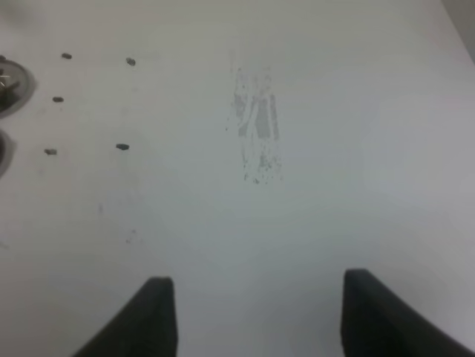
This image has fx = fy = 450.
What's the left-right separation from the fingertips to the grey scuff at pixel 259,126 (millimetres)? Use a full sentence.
Measured sideways from the fingers, the position of the grey scuff at pixel 259,126 is 22mm right.
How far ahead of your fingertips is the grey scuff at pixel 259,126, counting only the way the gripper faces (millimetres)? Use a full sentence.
The along-axis distance from the fingertips to the grey scuff at pixel 259,126 works out to 367mm.
